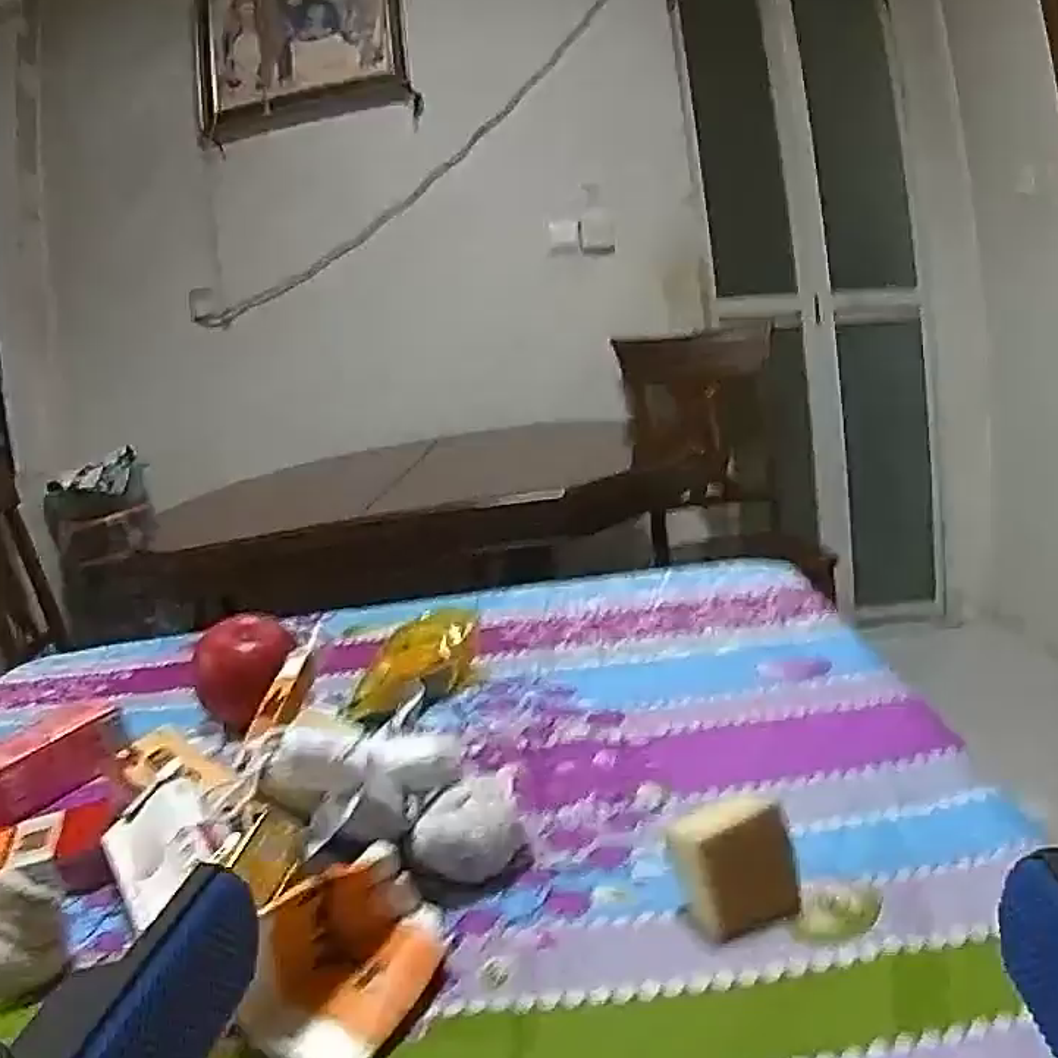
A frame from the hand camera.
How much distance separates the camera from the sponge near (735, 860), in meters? 0.331 meters
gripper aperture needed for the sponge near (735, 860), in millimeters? 45 millimeters
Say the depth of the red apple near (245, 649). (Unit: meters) 0.560 meters
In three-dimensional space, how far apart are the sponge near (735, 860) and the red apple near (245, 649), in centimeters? 38.0 centimeters
